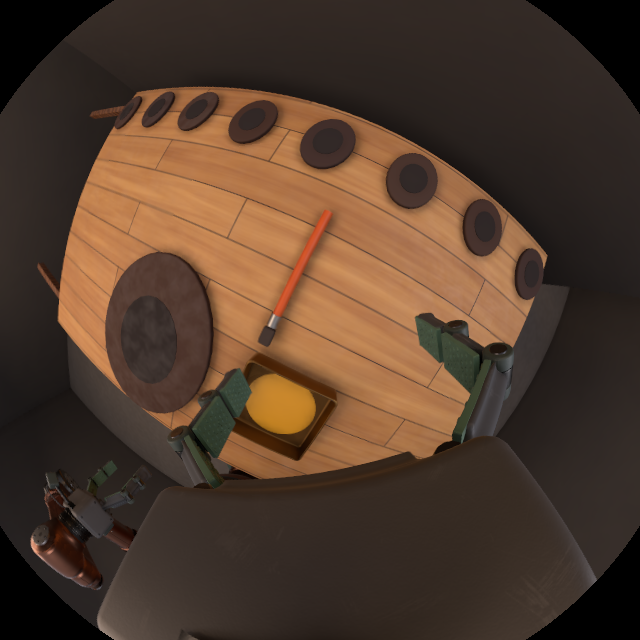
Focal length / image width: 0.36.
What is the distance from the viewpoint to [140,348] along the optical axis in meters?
0.545

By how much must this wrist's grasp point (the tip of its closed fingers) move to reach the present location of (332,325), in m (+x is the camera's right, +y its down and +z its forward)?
(0.022, -0.016, 0.362)

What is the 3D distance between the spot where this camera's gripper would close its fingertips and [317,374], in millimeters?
401

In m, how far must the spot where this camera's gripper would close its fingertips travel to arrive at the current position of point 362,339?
0.378

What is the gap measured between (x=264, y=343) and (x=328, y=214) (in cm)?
32.2

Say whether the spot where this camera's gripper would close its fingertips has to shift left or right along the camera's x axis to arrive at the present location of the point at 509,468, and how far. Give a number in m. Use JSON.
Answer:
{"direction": "right", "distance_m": 0.028}

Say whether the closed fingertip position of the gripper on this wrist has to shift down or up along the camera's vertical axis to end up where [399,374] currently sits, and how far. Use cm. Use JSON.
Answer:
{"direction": "down", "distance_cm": 10.9}

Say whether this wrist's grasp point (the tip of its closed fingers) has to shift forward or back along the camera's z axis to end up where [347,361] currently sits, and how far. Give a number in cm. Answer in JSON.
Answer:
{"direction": "forward", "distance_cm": 37.7}

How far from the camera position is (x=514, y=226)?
1.489ft

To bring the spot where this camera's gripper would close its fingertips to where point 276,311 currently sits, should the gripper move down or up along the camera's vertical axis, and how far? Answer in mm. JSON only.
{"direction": "up", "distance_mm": 47}

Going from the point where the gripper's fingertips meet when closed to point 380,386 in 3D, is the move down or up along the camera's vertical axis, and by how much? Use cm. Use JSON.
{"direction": "down", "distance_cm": 14.1}

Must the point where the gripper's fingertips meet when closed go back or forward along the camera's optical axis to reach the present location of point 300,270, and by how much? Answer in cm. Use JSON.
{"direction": "forward", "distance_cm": 32.1}

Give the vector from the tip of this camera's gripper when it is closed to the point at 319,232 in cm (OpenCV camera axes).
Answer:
(-0.8, -21.8, 30.4)

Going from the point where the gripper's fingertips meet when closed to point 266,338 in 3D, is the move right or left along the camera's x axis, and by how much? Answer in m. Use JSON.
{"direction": "left", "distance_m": 0.128}

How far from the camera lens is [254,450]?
61.4cm

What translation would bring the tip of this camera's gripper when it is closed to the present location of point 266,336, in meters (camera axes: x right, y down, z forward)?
(-0.128, 0.009, 0.341)

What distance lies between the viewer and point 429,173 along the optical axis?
0.433m

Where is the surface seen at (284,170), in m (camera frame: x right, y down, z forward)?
(-0.085, -0.359, 0.466)
